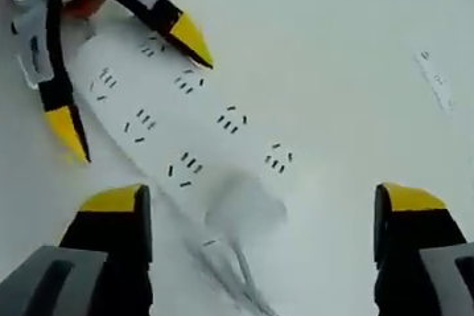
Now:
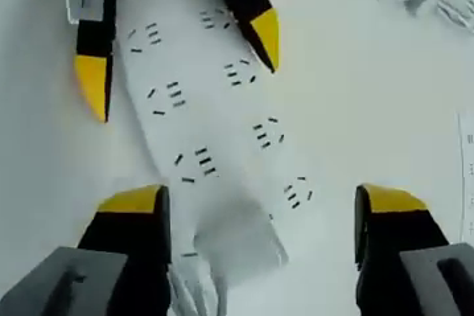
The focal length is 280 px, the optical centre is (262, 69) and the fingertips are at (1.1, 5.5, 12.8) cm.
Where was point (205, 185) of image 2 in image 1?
[199, 181]
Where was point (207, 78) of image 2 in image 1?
[165, 96]
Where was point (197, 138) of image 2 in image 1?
[178, 147]
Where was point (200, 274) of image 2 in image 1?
[219, 247]
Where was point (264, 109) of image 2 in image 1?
[221, 102]
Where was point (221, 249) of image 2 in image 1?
[228, 216]
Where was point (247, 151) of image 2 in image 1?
[221, 141]
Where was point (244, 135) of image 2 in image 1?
[213, 129]
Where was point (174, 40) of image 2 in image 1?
[127, 76]
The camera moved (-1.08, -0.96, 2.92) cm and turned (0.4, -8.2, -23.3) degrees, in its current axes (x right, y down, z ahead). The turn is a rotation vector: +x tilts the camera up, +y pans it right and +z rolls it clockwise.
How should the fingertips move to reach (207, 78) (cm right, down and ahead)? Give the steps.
Same point in image 1: (165, 96)
Lens distortion: too large to triangulate
Estimated depth ≈ 18.2 cm
Right of the camera = (x - centre x) × depth / focal length = (207 - 262) × 18.2 / 280 = -3.6 cm
Down from the camera = (y - centre y) × depth / focal length = (78 - 69) × 18.2 / 280 = 0.6 cm
Offset = (right, down, depth) - fingertips = (-3.6, 0.6, 18.2) - (1.1, 5.5, 12.8) = (-4.7, -4.9, 5.4) cm
Between the fingers? no
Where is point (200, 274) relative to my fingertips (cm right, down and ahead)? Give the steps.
Same point in image 1: (219, 247)
Lens distortion: too large to triangulate
Estimated depth ≈ 13.4 cm
Right of the camera ≈ -3.8 cm
Down from the camera ≈ 12.5 cm
Offset = (right, down, depth) - fingertips = (-3.8, 12.5, 13.4) - (1.1, 5.5, 12.8) = (-4.9, 7.0, 0.6) cm
Between the fingers? no
